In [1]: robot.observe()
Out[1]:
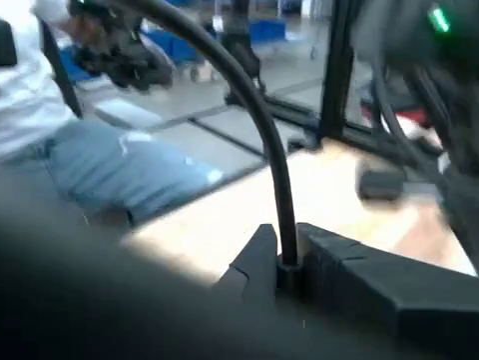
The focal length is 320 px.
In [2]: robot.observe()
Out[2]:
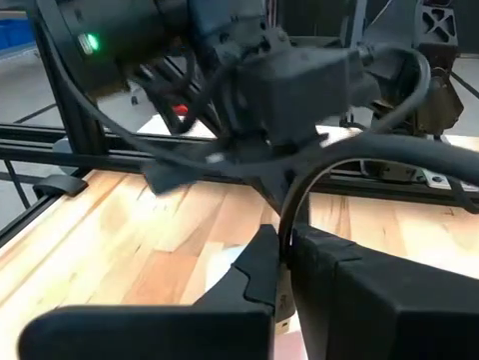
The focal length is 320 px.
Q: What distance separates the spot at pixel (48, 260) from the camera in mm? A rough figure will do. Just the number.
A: 283
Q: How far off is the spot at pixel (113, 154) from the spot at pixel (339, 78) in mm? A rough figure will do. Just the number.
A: 326
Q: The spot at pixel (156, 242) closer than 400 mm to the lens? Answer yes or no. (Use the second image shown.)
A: Yes
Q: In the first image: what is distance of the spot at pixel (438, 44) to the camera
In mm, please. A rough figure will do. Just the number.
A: 189
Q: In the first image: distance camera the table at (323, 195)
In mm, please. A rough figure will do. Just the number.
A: 422
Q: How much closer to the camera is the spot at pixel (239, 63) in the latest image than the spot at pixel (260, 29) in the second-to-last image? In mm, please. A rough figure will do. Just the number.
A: 3781
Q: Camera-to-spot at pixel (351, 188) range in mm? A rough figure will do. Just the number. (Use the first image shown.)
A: 434
